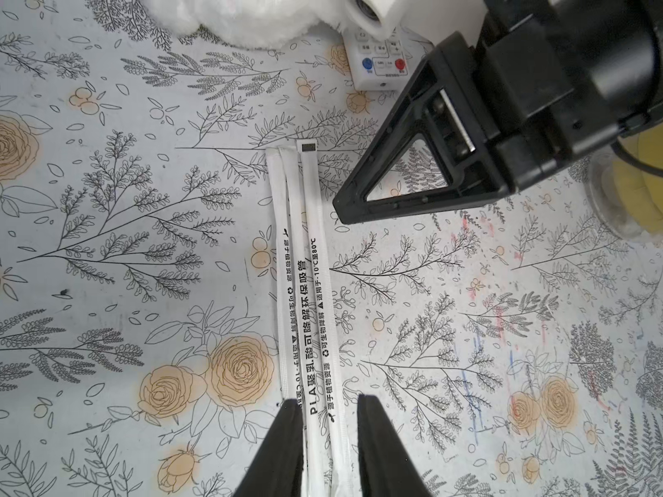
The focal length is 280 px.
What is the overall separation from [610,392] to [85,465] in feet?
1.306

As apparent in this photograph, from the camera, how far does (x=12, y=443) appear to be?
13.3 cm

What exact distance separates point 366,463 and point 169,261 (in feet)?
0.495

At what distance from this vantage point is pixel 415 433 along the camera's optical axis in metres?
0.195

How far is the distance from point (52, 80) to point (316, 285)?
0.201 meters

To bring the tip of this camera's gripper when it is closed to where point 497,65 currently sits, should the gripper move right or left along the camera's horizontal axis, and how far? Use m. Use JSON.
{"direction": "right", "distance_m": 0.058}

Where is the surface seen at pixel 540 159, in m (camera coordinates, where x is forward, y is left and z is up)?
(0.102, -0.075, 0.030)

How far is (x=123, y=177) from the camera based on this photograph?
17.0 cm

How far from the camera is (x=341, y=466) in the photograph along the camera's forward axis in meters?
0.174

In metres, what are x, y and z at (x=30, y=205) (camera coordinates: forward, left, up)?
(0.153, 0.168, 0.022)

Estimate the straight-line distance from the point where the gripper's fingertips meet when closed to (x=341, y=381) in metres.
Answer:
0.096

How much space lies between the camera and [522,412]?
226 mm

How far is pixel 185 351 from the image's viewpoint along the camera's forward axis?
0.163 metres

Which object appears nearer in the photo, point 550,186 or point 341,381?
point 341,381

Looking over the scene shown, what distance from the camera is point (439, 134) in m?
0.128

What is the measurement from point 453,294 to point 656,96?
0.149 m

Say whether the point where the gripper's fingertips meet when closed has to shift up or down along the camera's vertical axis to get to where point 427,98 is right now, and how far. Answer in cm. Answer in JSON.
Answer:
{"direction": "up", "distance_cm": 11.2}

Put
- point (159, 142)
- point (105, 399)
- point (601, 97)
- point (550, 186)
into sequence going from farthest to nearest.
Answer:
1. point (550, 186)
2. point (159, 142)
3. point (105, 399)
4. point (601, 97)

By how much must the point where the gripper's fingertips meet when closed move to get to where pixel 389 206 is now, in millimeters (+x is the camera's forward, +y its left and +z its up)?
(50, -31, 71)

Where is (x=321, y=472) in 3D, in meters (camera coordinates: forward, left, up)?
(0.169, 0.006, -0.127)

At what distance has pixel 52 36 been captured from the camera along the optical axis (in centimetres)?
17.3

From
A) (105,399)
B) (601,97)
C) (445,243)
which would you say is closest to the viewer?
(601,97)

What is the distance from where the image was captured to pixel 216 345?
0.552 feet

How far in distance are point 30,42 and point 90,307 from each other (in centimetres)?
15.7

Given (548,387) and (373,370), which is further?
(548,387)

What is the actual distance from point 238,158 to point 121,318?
11.7 cm

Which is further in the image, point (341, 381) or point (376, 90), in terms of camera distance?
point (376, 90)
